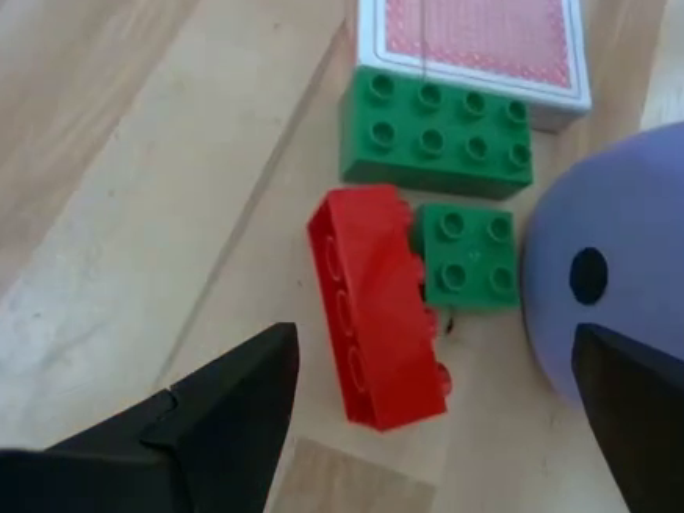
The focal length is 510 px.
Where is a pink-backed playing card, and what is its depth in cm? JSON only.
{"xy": [471, 28], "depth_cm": 18.2}
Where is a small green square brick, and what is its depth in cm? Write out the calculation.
Location: (471, 257)
Edges: (462, 204), (468, 309)
Apparent size = sqrt((468 - 462)**2 + (309 - 204)**2) = 105 px
Actual size ~ 3.3 cm
Distance from the camera = focal length * actual size / apparent size = 510 * 3.3 / 105 = 16.0 cm
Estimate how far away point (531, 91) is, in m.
0.184
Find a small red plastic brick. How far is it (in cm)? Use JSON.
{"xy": [374, 330], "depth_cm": 13.2}
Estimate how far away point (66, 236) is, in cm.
13.9
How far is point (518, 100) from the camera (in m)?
0.175
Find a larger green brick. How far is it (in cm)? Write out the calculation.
Location: (439, 124)
Edges: (431, 190), (445, 84)
Apparent size = sqrt((445 - 431)**2 + (190 - 84)**2) = 107 px
Actual size ~ 3.5 cm
Distance from the camera = focal length * actual size / apparent size = 510 * 3.5 / 107 = 16.7 cm
